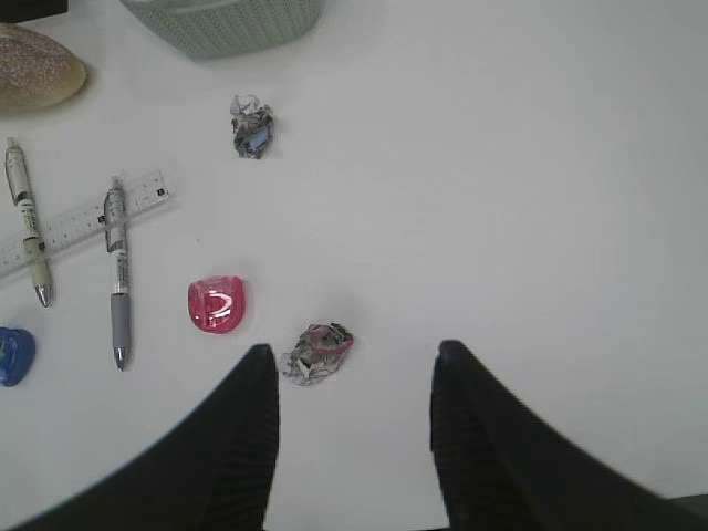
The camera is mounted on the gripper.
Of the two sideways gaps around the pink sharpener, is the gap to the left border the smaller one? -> yes
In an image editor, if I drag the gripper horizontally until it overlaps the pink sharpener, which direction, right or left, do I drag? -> left
